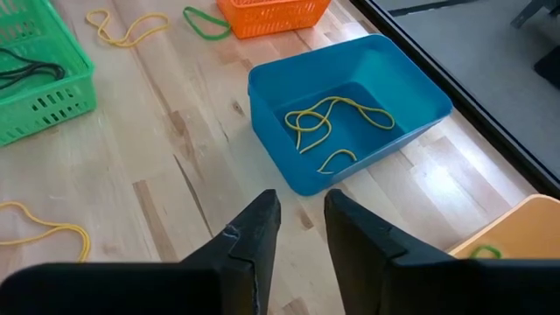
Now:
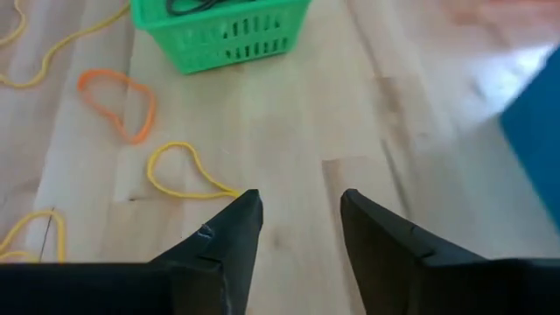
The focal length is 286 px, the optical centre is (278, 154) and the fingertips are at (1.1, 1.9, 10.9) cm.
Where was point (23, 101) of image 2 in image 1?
out of view
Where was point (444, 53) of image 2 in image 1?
[214, 86]
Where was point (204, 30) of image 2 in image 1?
[6, 112]
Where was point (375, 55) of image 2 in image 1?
[165, 97]
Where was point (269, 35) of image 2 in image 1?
[69, 102]
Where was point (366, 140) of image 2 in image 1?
[164, 160]
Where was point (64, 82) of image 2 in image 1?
out of view
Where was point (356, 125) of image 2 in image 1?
[155, 152]
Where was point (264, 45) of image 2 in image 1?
[69, 110]
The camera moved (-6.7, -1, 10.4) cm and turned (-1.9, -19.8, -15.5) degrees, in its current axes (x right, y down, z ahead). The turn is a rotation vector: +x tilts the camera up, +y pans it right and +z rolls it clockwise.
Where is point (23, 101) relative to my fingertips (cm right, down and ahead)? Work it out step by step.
Same point in image 1: out of view, so can't triangulate
Estimated depth ≈ 20.2 cm
Right of the camera ≈ -18.3 cm
Down from the camera ≈ -3.8 cm
Offset = (right, down, depth) − fingertips = (-18.3, -3.8, 20.2) − (1.1, 1.9, 10.9) = (-19.4, -5.7, 9.3) cm
If I closed now, would that point be between the fingertips? no
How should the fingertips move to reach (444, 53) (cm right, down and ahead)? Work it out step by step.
Same point in image 1: (214, 86)
Lens distortion: small
With the camera's turn undone = (214, 86) rotated by (1.9, 19.8, 15.5) degrees = (335, 75)
Shift in x = 335 − 444 = -109 px
Pixels from centre = 335 − 278 = 57 px
Depth = (focal length × move right − pixels from centre × move ahead) ÷ shift = (286 × (-6.7) − 57 × 10.4) ÷ (-109) = (-1916.2 − 592.8) ÷ (-109) = -2509 ÷ (-109) = 23.0 cm
Right of the camera ≈ 13.5 cm
Down from the camera ≈ -8.2 cm
Offset = (right, down, depth) − fingertips = (13.5, -8.2, 23.0) − (1.1, 1.9, 10.9) = (12.4, -10.1, 12.1) cm
If I closed now, would that point be between the fingertips? no
